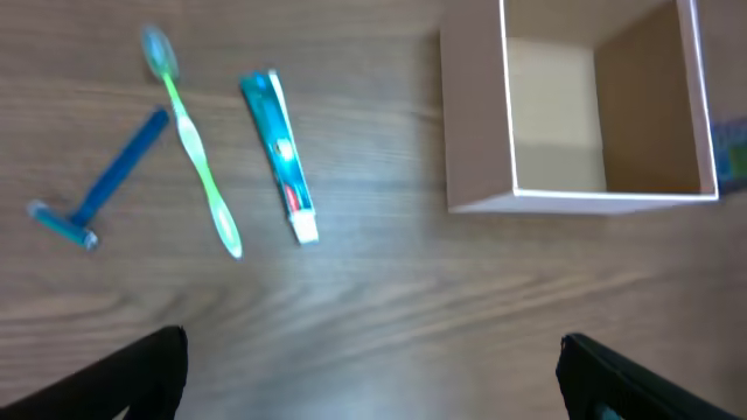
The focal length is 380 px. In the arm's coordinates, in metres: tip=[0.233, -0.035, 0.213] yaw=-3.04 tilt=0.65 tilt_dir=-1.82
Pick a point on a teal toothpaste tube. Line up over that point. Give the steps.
Teal toothpaste tube: pixel (280, 154)
Going straight down, the gripper lands at: (303, 290)
Error right in the picture ≈ -0.023 m
Error up in the picture ≈ 0.108 m
Picture right, in the arm's axes = (cos(yaw), sin(yaw)) = (cos(-3.04), sin(-3.04)) = (-0.995, -0.101)
Picture up, in the arm's axes = (-sin(yaw), cos(yaw)) = (0.101, -0.995)
Move = error right * picture right + error up * picture up = -0.023 * (-0.995, -0.101) + 0.108 * (0.101, -0.995) = (0.034, -0.105) m
Target = tip + move = (0.233, -0.035) + (0.034, -0.105) = (0.267, -0.140) m
Distance to move = sqrt(0.034^2 + (-0.105)^2) = 0.110 m
Already lined up (within 0.02 m)? 0.110 >= 0.02, so no
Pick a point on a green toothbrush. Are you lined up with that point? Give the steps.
Green toothbrush: pixel (195, 158)
Going straight down, the gripper lands at: (303, 290)
Error right in the picture ≈ -0.087 m
Error up in the picture ≈ 0.101 m
Picture right, in the arm's axes = (cos(yaw), sin(yaw)) = (cos(-3.04), sin(-3.04)) = (-0.995, -0.101)
Picture up, in the arm's axes = (-sin(yaw), cos(yaw)) = (0.101, -0.995)
Move = error right * picture right + error up * picture up = -0.087 * (-0.995, -0.101) + 0.101 * (0.101, -0.995) = (0.097, -0.092) m
Target = tip + move = (0.233, -0.035) + (0.097, -0.092) = (0.330, -0.127) m
Distance to move = sqrt(0.097^2 + (-0.092)^2) = 0.134 m
Lined up (within 0.02 m)? 0.134 >= 0.02, so no
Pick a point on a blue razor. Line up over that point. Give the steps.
Blue razor: pixel (104, 184)
Going straight down, the gripper lands at: (303, 290)
Error right in the picture ≈ -0.149 m
Error up in the picture ≈ 0.078 m
Picture right, in the arm's axes = (cos(yaw), sin(yaw)) = (cos(-3.04), sin(-3.04)) = (-0.995, -0.101)
Picture up, in the arm's axes = (-sin(yaw), cos(yaw)) = (0.101, -0.995)
Move = error right * picture right + error up * picture up = -0.149 * (-0.995, -0.101) + 0.078 * (0.101, -0.995) = (0.156, -0.063) m
Target = tip + move = (0.233, -0.035) + (0.156, -0.063) = (0.389, -0.098) m
Distance to move = sqrt(0.156^2 + (-0.063)^2) = 0.168 m
Already lined up (within 0.02 m)? 0.168 >= 0.02, so no
